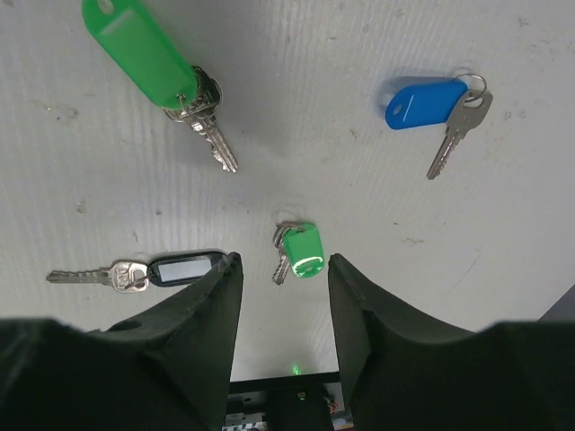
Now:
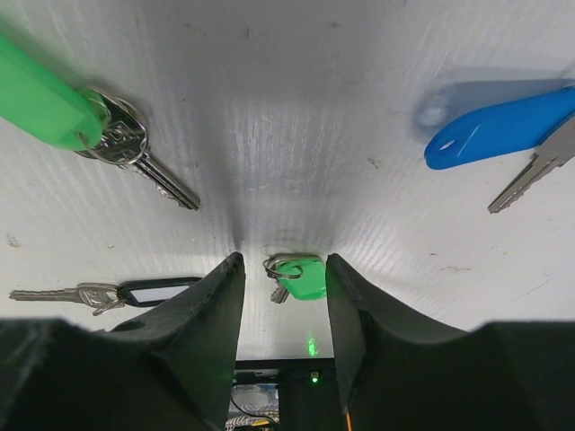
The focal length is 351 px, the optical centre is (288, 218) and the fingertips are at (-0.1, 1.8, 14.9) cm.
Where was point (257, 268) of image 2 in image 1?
[266, 239]
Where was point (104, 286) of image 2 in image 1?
[136, 263]
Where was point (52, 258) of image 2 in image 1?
[105, 225]
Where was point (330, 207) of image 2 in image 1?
[325, 174]
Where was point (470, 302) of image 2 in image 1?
[429, 282]
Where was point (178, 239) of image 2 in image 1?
[212, 204]
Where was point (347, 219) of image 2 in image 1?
[336, 185]
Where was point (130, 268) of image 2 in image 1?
[165, 240]
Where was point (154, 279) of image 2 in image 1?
[181, 254]
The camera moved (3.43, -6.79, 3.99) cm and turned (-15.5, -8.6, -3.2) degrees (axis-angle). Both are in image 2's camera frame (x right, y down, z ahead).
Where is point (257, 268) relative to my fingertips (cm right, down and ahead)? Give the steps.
Match in image 1: (266, 239)
Lens distortion: small
Corrected for the turn = (266, 239) rotated by (15.5, 8.6, 3.2) degrees = (321, 143)
Disparity in y = 143 - 268 = -125 px
Pixels from centre = 143 - 218 = -75 px
Depth = (focal length * move down - pixels from centre * move ahead) / disparity = (351 * (-6.79) - (-75) * 3.99) / (-125) = (-2383.29 - (-299.25)) / (-125) = -2084.04 / (-125) = 16.7 cm
Right of the camera = (x - centre x) * depth / focal length = (257 - 288) * 16.7 / 351 = -1.5 cm
Down from the camera = (y - centre y) * depth / focal length = (268 - 218) * 16.7 / 351 = 2.4 cm
From the fingertips = (right, down, depth) - fingertips = (-1.5, 2.4, 16.7) - (-0.1, 1.8, 14.9) = (-1.4, 0.6, 1.8) cm
Is that point where the fingertips would close? maybe
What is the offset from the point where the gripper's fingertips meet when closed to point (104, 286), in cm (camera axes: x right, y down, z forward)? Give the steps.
Match in image 1: (136, 263)
Lens distortion: small
Corrected for the turn = (136, 263) rotated by (15.5, 8.6, 3.2) degrees = (195, 161)
Disparity in y = 161 - 286 = -125 px
Pixels from centre = 161 - 218 = -57 px
Depth = (focal length * move down - pixels from centre * move ahead) / disparity = (351 * (-6.79) - (-57) * 3.99) / (-125) = (-2383.29 - (-227.43)) / (-125) = -2155.86 / (-125) = 17.2 cm
Right of the camera = (x - centre x) * depth / focal length = (104 - 288) * 17.2 / 351 = -9.0 cm
Down from the camera = (y - centre y) * depth / focal length = (286 - 218) * 17.2 / 351 = 3.3 cm
From the fingertips = (right, down, depth) - fingertips = (-9.0, 3.3, 17.2) - (-0.1, 1.8, 14.9) = (-8.9, 1.5, 2.3) cm
Is that point where the fingertips would close? no
